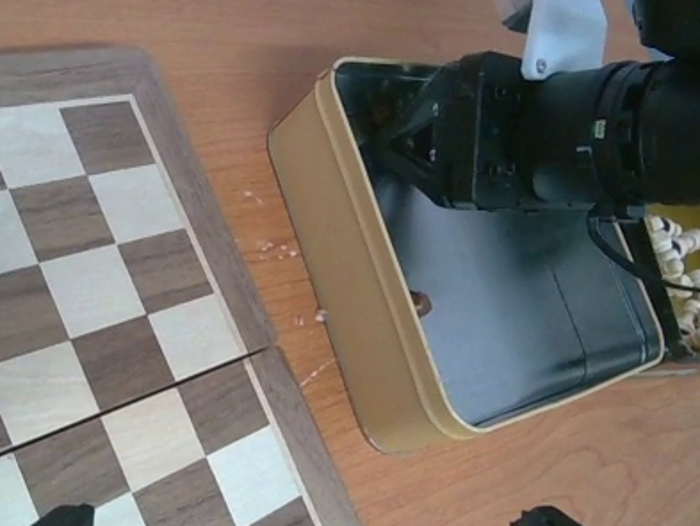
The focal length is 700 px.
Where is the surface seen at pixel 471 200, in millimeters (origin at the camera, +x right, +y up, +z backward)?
(52, 26, -306)

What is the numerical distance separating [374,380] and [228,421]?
0.078m

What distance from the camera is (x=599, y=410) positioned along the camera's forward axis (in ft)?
1.441

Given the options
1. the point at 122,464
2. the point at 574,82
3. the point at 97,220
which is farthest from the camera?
the point at 574,82

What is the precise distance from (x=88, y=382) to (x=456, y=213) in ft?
0.836

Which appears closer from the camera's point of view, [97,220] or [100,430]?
[100,430]

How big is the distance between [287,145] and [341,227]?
0.183 ft

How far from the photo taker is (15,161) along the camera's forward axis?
0.249 meters

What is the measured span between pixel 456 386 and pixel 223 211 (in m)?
0.159

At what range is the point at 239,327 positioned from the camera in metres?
0.279

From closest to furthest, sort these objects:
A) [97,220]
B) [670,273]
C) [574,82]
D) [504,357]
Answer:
[97,220] < [574,82] < [504,357] < [670,273]

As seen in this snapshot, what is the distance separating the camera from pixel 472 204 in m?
0.307

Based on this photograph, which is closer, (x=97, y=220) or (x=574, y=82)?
(x=97, y=220)

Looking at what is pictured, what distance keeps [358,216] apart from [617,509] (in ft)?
0.817

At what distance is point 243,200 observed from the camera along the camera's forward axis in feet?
1.102

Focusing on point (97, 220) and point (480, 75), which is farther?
point (480, 75)

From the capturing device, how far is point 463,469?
0.356 metres

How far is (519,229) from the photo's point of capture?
1.483 feet

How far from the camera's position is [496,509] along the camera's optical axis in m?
0.359

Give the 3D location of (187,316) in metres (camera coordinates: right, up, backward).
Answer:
(-0.063, -0.021, -0.267)

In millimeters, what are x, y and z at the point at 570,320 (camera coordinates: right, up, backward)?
(138, -36, -445)

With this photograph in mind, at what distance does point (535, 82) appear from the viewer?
31.3 centimetres

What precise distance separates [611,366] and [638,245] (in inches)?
3.03
